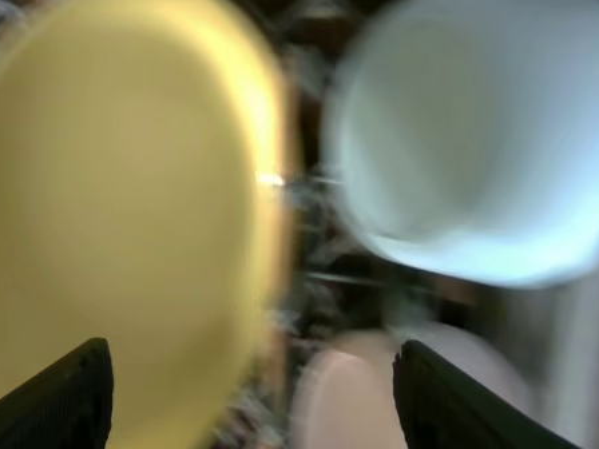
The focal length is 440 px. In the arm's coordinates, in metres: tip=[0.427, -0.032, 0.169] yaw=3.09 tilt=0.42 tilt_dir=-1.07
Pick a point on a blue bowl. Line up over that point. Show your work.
Blue bowl: pixel (491, 142)
Spot straight below the gripper: (315, 243)
Offset right in the image ≈ 0.061 m
Offset up in the image ≈ 0.051 m
Image right, in the arm's axes = (cos(yaw), sin(yaw)) = (cos(3.09), sin(3.09)) = (-0.999, 0.052)
Image up, in the arm's axes = (-sin(yaw), cos(yaw)) = (-0.052, -0.999)
Move = offset right × image right + offset up × image up = 0.061 × (-0.999, 0.052) + 0.051 × (-0.052, -0.999) = (-0.064, -0.048) m
Target = tip + move = (0.427, -0.032) + (-0.064, -0.048) = (0.363, -0.080) m
Distance to move = √((-0.064)² + (-0.048)²) = 0.080 m
Lined up already (within 0.02 m)? 0.080 ≥ 0.02, so no
